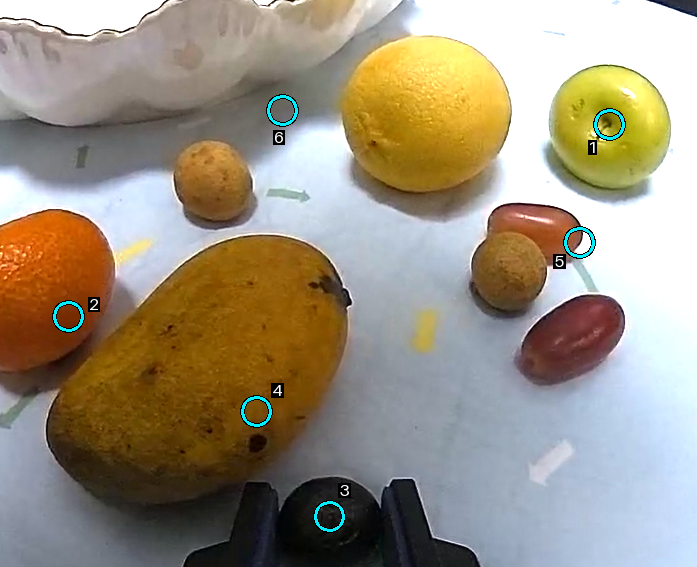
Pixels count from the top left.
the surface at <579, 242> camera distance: 17.6 cm.
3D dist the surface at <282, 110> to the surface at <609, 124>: 12.9 cm.
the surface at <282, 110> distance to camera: 23.6 cm.
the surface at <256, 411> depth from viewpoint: 11.1 cm.
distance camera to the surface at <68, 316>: 13.0 cm.
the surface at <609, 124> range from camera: 18.8 cm.
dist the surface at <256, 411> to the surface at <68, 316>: 5.6 cm.
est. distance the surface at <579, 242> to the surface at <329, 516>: 11.8 cm.
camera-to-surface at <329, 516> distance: 11.0 cm.
